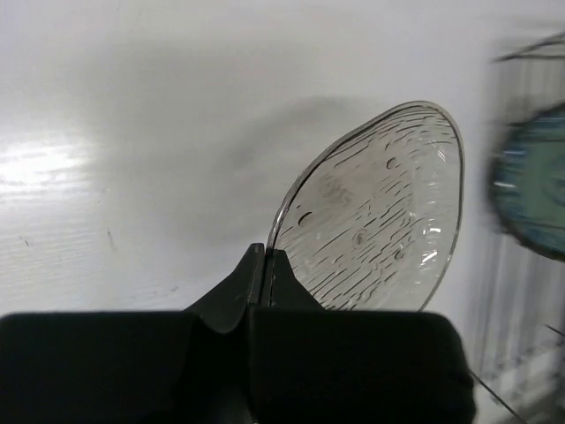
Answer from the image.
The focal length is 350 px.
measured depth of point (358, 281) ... 0.20 meters
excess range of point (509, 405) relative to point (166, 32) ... 0.30 meters
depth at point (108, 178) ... 0.22 meters
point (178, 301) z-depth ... 0.26 meters
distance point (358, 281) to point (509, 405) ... 0.51 meters
